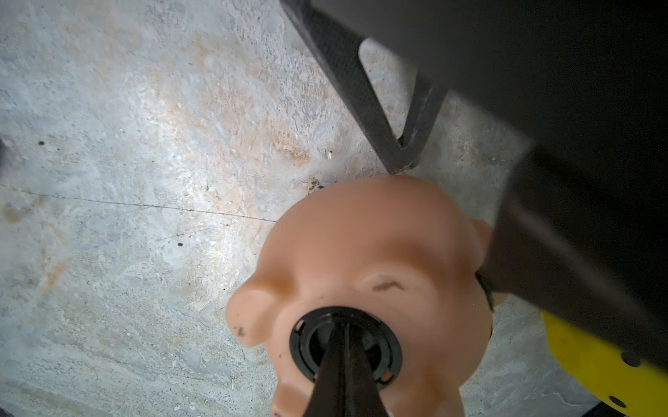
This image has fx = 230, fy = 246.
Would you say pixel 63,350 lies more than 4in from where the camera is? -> Yep.
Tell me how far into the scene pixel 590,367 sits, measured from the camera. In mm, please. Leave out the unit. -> 159
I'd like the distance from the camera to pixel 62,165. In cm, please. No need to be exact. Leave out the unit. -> 14
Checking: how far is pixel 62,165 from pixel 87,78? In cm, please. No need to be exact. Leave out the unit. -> 5
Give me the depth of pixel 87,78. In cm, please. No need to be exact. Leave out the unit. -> 13
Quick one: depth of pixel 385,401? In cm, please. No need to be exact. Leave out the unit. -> 10
